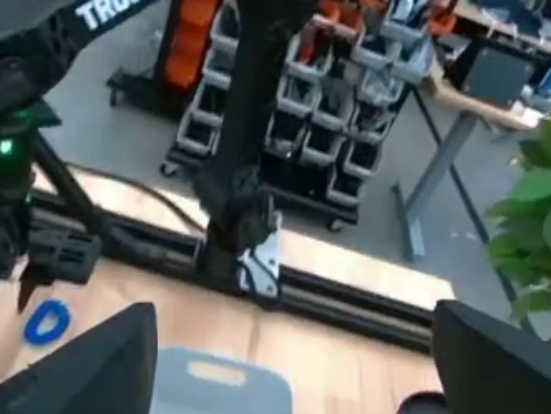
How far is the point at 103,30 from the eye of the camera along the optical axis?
404 mm

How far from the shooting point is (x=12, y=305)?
0.555m

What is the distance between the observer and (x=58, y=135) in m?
2.303

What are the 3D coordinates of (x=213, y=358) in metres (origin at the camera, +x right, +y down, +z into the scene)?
(-0.060, 0.143, 0.499)

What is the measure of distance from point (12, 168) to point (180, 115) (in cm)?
235.0

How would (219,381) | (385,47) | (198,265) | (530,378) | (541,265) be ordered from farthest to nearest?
1. (385,47)
2. (198,265)
3. (219,381)
4. (541,265)
5. (530,378)

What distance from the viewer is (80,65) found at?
2.938 meters

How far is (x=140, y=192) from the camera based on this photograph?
31.16 inches

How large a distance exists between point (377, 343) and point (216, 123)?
5.572 feet

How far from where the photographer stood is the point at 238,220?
62.8cm

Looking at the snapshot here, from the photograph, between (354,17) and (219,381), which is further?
(354,17)

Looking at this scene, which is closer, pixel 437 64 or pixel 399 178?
pixel 437 64

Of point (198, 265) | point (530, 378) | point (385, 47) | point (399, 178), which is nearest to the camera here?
point (530, 378)

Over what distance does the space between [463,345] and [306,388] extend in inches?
21.44

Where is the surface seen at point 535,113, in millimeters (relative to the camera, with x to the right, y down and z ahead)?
(1043, -373, 2251)

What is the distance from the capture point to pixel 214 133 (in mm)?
2328

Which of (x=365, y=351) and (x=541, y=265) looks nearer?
(x=541, y=265)

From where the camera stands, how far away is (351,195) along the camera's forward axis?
246.5 cm

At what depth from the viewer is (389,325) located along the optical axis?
72.5 centimetres

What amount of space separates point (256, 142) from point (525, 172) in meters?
0.299

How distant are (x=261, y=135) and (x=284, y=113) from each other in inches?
66.50

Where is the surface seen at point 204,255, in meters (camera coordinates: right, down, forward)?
(-0.090, 0.061, 0.671)

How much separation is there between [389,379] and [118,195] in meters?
0.443
